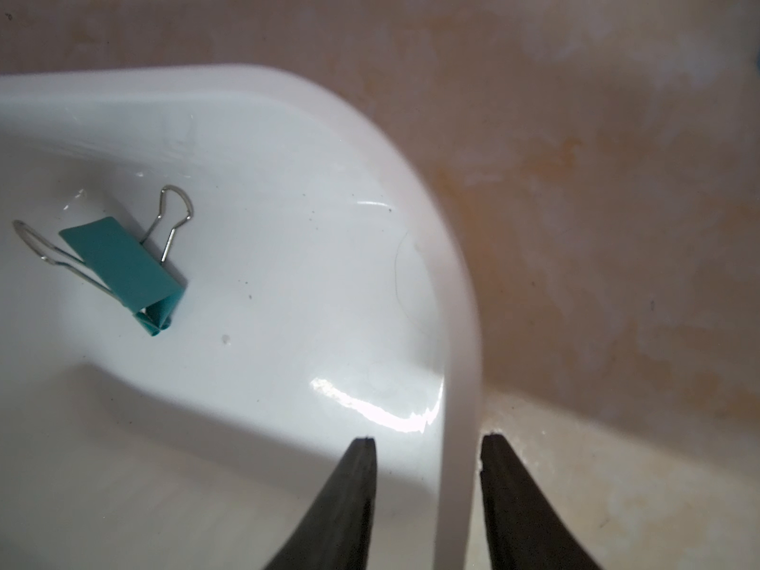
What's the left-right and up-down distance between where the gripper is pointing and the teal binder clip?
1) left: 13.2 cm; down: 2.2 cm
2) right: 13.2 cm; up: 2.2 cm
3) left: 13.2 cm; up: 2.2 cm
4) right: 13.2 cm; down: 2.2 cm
3
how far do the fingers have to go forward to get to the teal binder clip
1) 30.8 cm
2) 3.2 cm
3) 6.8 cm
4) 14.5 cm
3
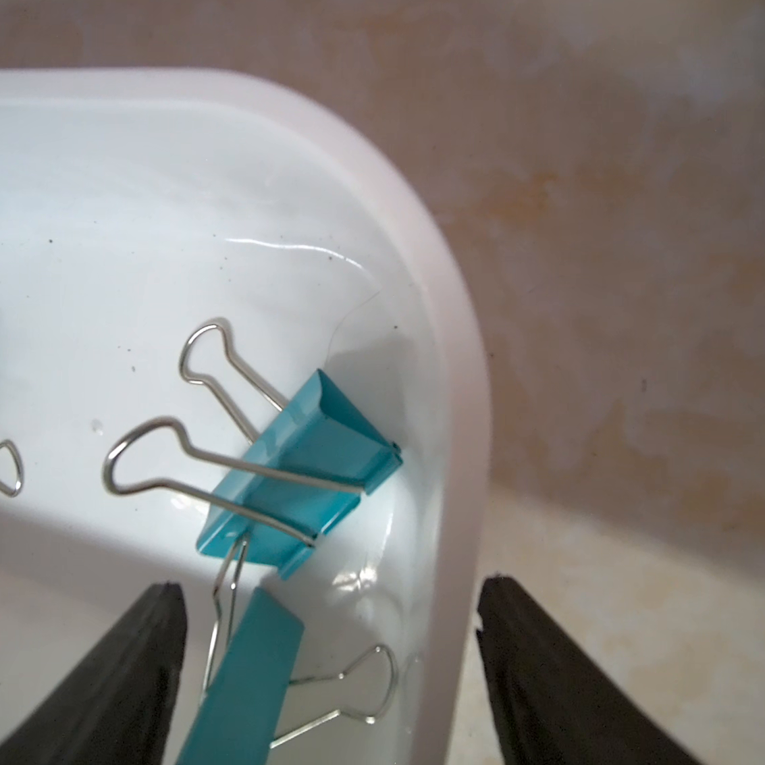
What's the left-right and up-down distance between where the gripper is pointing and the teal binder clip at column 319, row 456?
Left: 0.1 cm; up: 0.5 cm
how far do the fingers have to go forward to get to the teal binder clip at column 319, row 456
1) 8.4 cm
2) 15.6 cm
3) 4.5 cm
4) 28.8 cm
3
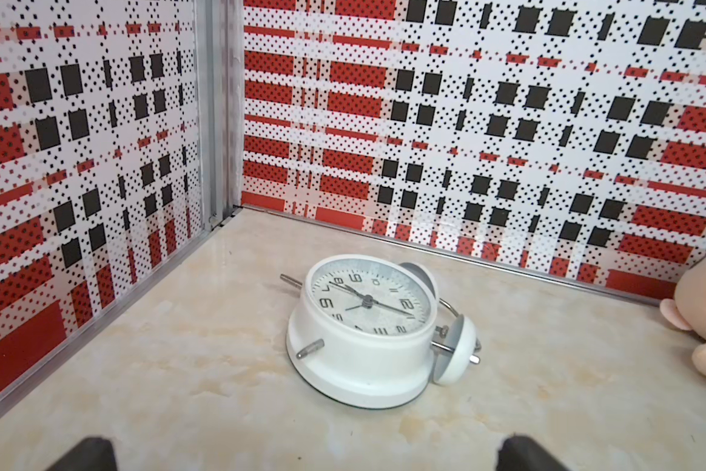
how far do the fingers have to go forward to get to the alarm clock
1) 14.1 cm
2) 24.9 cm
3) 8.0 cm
1
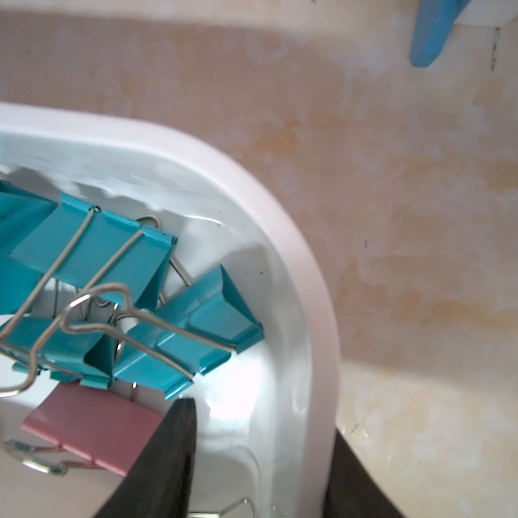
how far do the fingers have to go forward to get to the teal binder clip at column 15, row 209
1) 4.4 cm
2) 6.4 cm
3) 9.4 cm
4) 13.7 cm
2
